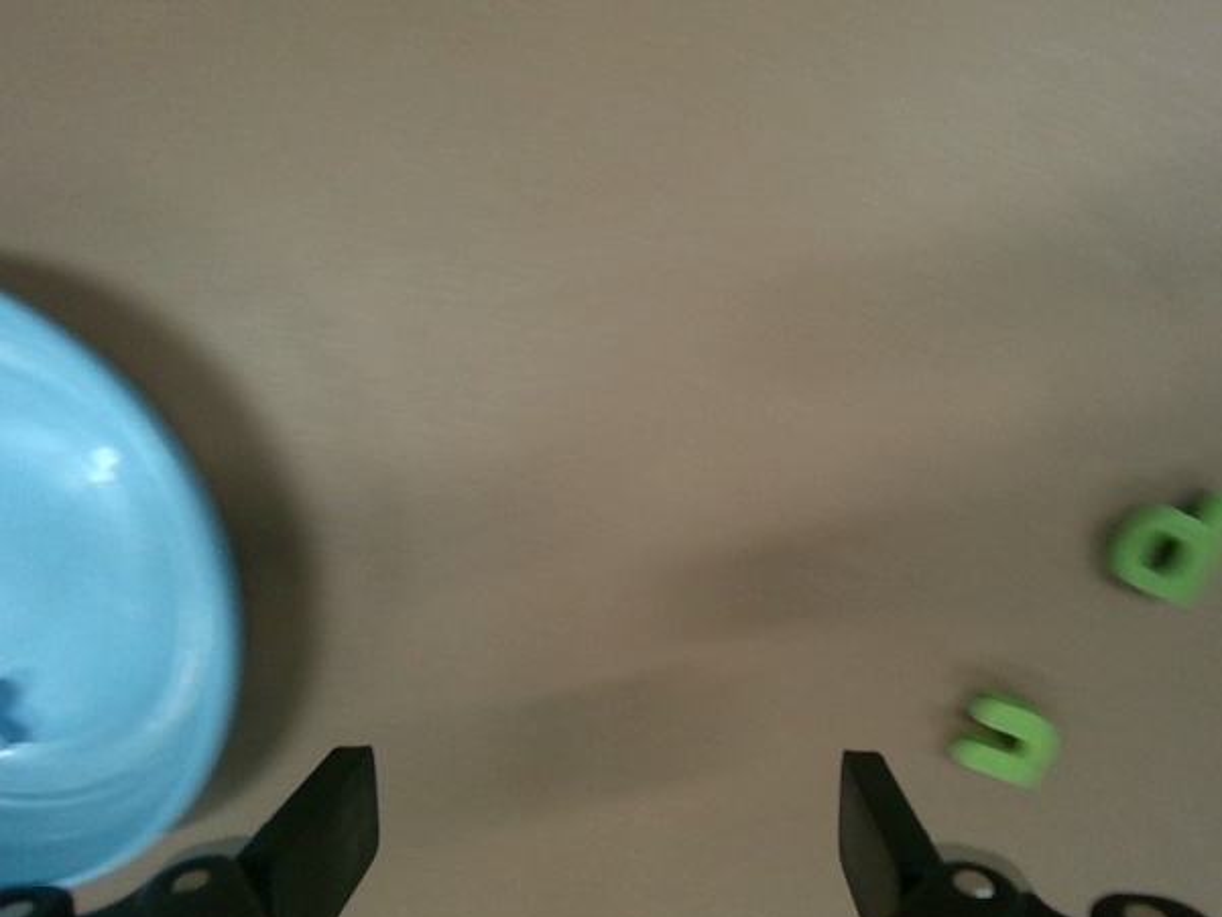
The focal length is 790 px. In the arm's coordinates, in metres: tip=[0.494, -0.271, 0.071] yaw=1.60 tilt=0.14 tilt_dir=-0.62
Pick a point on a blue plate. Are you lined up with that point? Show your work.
Blue plate: pixel (118, 594)
Where the gripper would land: (645, 648)
Offset right in the image ≈ -0.163 m
Offset up in the image ≈ 0.019 m
Image right, in the arm's axes = (cos(yaw), sin(yaw)) = (cos(1.60), sin(1.60)) = (-0.029, 1.000)
Image up, in the arm's axes = (-sin(yaw), cos(yaw)) = (-1.000, -0.029)
Move = offset right · image right + offset up · image up = -0.163 · (-0.029, 1.000) + 0.019 · (-1.000, -0.029) = (-0.014, -0.164) m
New position = tip + move = (0.494, -0.271) + (-0.014, -0.164) = (0.480, -0.435) m
Distance to move = √((-0.014)² + (-0.164)²) = 0.165 m
Lined up (within 0.02 m)? 0.165 ≥ 0.02, so no
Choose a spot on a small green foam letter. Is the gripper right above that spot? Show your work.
Small green foam letter: pixel (1168, 549)
Where the gripper would land: (645, 648)
Offset right in the image ≈ 0.150 m
Offset up in the image ≈ 0.033 m
Image right, in the arm's axes = (cos(yaw), sin(yaw)) = (cos(1.60), sin(1.60)) = (-0.029, 1.000)
Image up, in the arm's axes = (-sin(yaw), cos(yaw)) = (-1.000, -0.029)
Move = offset right · image right + offset up · image up = 0.150 · (-0.029, 1.000) + 0.033 · (-1.000, -0.029) = (-0.037, 0.149) m
New position = tip + move = (0.494, -0.271) + (-0.037, 0.149) = (0.457, -0.122) m
Distance to move = √((-0.037)² + 0.149²) = 0.154 m
Lined up (within 0.02 m)? 0.154 ≥ 0.02, so no
